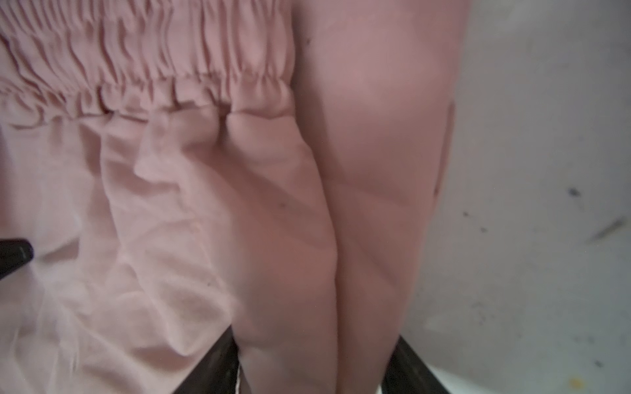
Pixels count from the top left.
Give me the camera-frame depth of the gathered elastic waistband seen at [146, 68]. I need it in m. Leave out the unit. 0.079
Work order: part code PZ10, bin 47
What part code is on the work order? Part code PZ10
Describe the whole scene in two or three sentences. A dusty-pink garment with a gathered, elastic-looking band fills the left and middle of the view. To the right is a pale greyish surface with some dark marks and small spots. Dark gripper tips show at the bottom edge, and another dark object pokes in at the left edge.
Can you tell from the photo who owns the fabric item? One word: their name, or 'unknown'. unknown
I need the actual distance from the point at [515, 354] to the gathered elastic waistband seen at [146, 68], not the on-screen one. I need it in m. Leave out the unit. 0.166
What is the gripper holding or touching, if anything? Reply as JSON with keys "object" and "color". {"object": "fabric garment", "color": "pink"}
